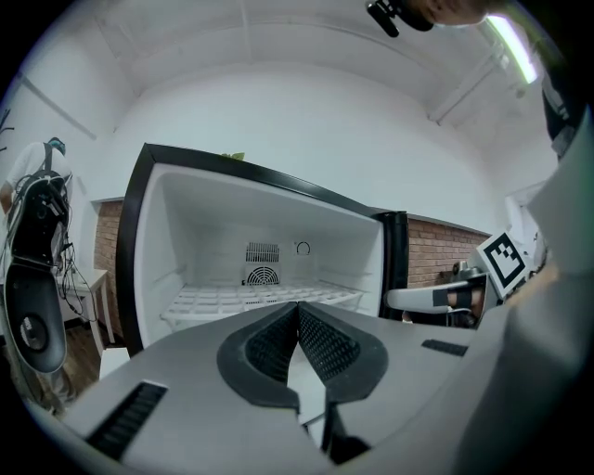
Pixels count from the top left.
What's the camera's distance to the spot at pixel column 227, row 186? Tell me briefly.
Estimated at 131 mm.
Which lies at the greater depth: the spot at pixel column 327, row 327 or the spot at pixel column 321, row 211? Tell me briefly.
The spot at pixel column 321, row 211 is more distant.
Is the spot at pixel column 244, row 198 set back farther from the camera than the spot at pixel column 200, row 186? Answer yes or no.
yes
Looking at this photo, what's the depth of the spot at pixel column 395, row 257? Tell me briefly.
Its depth is about 251 mm.
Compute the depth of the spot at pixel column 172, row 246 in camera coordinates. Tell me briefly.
About 150 mm from the camera.
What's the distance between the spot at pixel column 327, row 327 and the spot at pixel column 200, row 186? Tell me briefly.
I'd say 164 mm.
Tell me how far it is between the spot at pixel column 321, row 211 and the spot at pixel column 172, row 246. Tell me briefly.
approx 213 mm
